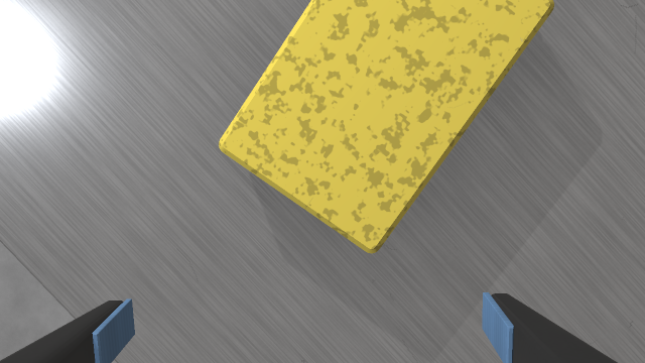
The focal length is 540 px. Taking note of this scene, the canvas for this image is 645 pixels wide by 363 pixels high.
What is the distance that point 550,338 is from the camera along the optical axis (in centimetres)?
12.0

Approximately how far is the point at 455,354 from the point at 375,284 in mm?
43

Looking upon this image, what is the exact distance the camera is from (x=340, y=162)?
189 mm

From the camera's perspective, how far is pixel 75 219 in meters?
0.228

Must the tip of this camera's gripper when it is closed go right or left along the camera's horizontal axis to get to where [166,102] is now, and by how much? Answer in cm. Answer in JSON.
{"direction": "left", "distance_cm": 5.8}

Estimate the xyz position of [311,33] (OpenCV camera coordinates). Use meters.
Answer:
(-0.004, -0.050, 0.185)

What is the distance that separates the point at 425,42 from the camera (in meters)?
0.182

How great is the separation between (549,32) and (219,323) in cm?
17.6

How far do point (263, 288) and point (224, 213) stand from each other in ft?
0.114

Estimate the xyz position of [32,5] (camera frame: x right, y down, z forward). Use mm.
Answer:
(-117, -71, 219)

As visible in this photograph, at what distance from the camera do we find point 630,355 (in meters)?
0.218

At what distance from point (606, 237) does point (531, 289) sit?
0.035 m

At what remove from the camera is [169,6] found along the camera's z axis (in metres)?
0.215

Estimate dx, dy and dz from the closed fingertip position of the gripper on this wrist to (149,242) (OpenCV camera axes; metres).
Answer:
(-0.067, -0.013, 0.070)

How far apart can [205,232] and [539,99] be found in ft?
0.469

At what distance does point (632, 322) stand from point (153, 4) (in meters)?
0.228

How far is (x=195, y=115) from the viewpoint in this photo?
0.720ft

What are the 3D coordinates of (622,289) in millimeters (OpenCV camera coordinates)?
(118, 43, 215)

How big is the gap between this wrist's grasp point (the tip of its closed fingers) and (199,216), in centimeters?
8.5

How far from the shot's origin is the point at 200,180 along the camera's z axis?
0.222 metres

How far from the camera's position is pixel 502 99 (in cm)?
21.0
